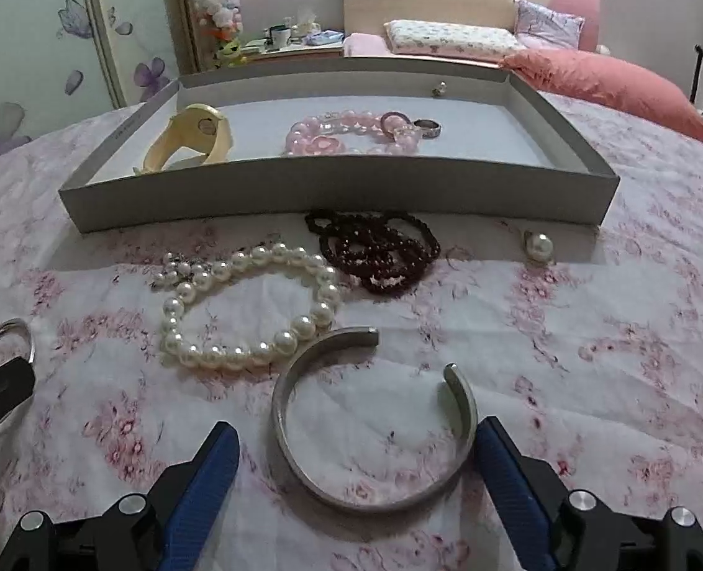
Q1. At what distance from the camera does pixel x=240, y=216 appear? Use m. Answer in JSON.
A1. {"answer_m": 0.200}

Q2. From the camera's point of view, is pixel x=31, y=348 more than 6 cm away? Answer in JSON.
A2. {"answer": true}

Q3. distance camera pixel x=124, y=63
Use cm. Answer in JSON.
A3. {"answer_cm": 120.7}

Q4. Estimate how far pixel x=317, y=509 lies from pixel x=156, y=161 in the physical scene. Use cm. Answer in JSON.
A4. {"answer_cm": 22.2}

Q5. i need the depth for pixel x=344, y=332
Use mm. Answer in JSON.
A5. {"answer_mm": 141}

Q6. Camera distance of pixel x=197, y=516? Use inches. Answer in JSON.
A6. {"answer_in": 3.0}

